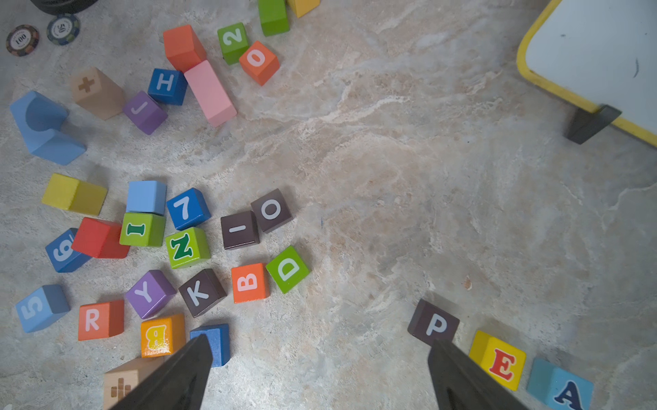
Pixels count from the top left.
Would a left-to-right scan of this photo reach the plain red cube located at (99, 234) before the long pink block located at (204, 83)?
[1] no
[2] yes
2
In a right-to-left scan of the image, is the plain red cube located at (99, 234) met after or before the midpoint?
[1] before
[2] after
2
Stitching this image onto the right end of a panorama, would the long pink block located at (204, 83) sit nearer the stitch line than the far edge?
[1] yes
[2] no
1
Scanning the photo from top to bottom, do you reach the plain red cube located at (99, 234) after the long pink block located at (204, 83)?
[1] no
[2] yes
2
